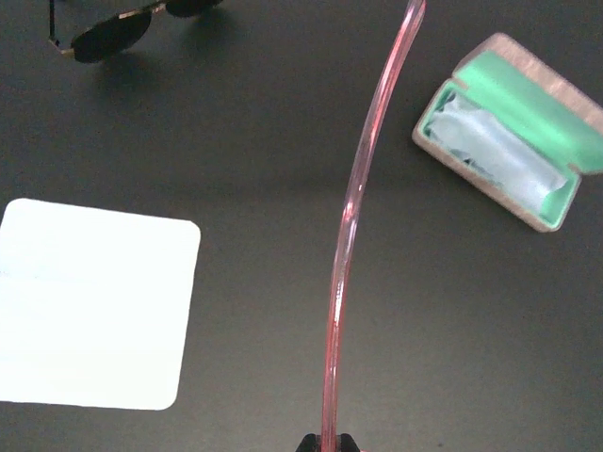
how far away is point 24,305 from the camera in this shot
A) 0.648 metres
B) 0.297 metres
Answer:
B)
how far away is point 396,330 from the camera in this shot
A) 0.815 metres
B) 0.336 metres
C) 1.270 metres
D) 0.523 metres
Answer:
B)
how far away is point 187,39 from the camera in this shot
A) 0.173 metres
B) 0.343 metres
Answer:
B)
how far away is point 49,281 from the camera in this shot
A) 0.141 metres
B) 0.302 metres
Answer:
B)
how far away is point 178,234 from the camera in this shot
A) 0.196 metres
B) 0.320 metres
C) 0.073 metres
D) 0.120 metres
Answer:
B)
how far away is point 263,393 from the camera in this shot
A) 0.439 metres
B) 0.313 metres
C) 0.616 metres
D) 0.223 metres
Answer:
B)
